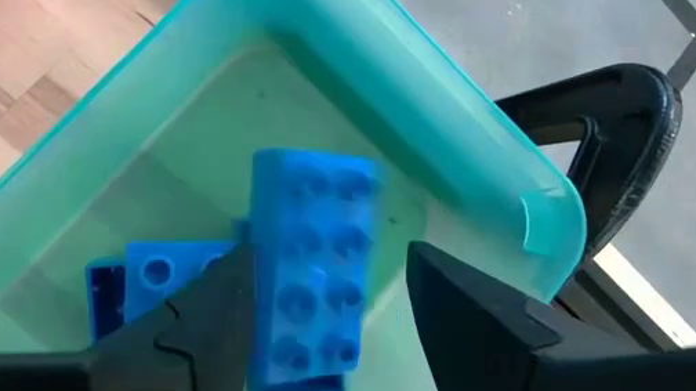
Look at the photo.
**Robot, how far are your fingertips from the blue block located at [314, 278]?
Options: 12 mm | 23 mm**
12 mm

